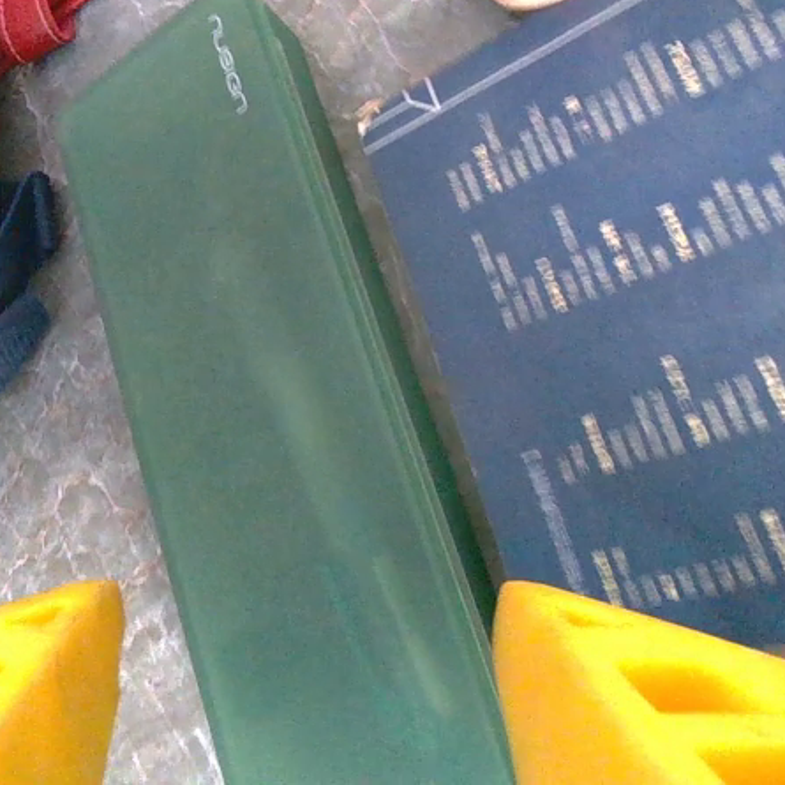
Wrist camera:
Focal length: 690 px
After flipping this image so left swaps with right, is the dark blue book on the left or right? left
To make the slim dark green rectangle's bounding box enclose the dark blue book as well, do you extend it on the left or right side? right
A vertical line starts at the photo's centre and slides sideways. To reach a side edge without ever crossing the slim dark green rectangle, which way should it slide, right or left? right
